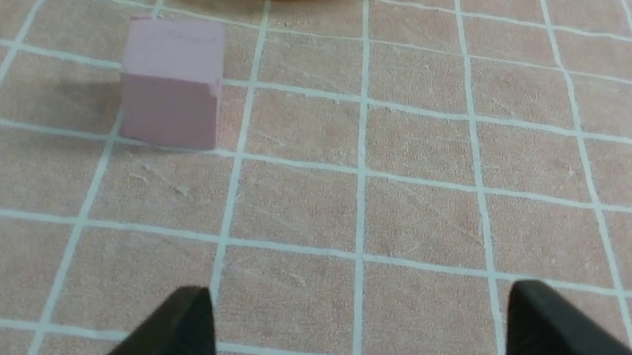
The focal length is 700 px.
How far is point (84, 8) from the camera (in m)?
0.316
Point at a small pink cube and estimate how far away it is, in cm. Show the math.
Pixel: (172, 56)
Opposite edges: (165, 146), (176, 19)
Size in pixels = √((176 − 165)² + (146 − 19)²) = 127 px
True size ≈ 4.8 cm
Distance from the camera = focal length × true size / size in pixels = 700 × 4.8 / 127 = 26.5 cm
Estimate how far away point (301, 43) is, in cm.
32.3
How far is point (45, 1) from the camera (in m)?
0.315
